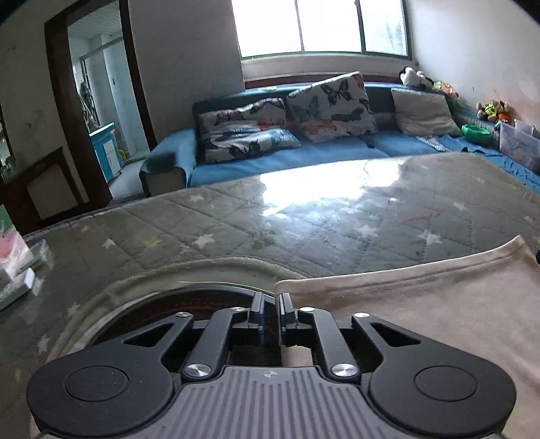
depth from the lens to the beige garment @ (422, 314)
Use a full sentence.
From the viewpoint of this photo, the beige garment @ (422, 314) is 0.15 meters away.

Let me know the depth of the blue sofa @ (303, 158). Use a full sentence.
From the lens, the blue sofa @ (303, 158) is about 1.33 meters away.

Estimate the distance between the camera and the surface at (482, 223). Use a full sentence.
From where the picture was taken, the surface at (482, 223) is about 0.24 meters away.

